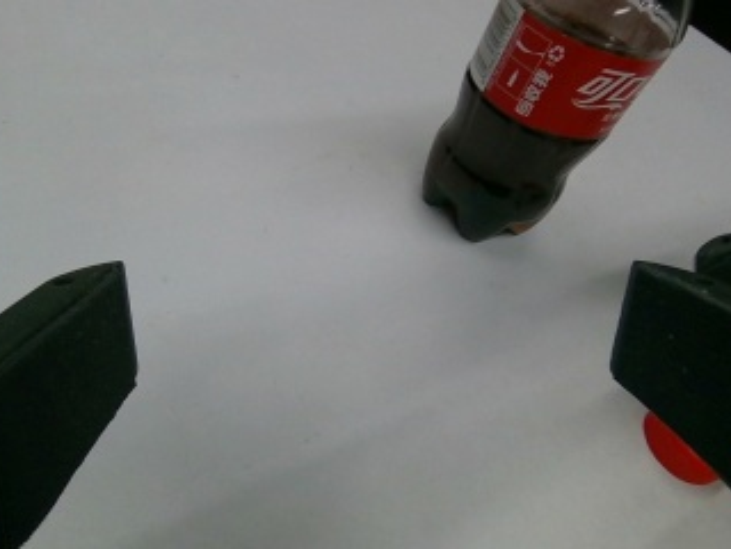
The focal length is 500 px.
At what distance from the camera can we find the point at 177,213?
0.205 meters

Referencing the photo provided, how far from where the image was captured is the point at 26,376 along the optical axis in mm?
61

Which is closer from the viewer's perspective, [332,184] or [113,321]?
[113,321]

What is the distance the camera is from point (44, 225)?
18.5cm

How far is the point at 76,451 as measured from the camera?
0.073 metres

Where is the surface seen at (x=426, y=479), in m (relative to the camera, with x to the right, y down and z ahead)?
(0.020, 0.068, 0.166)

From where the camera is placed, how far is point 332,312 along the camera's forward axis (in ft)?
0.643

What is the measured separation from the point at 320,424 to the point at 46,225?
13.0 cm

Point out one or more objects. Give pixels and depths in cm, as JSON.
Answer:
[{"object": "bottle", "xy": [528, 126], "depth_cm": 18.5}]

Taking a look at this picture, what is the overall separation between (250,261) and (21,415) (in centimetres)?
14.1

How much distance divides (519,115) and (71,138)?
19.0cm

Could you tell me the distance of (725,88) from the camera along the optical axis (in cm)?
43.1

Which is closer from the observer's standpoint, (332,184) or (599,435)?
(599,435)

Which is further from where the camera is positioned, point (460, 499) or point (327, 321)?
point (327, 321)

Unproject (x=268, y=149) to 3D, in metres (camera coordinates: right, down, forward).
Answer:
(-0.048, -0.061, 0.242)

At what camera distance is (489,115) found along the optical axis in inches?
7.56

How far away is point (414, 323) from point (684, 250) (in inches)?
6.91

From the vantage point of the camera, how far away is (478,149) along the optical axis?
0.669 ft
